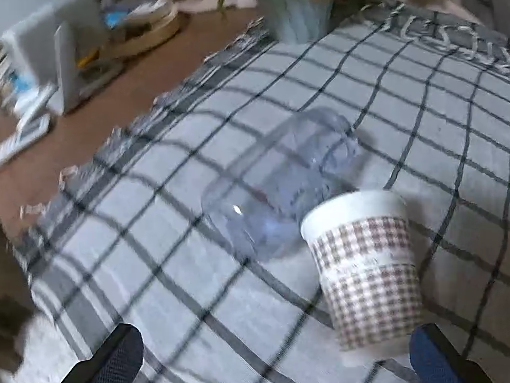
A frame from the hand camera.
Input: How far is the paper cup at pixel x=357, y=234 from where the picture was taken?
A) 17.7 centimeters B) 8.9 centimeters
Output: A)
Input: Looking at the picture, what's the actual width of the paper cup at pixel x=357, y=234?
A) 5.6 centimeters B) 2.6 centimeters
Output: A)
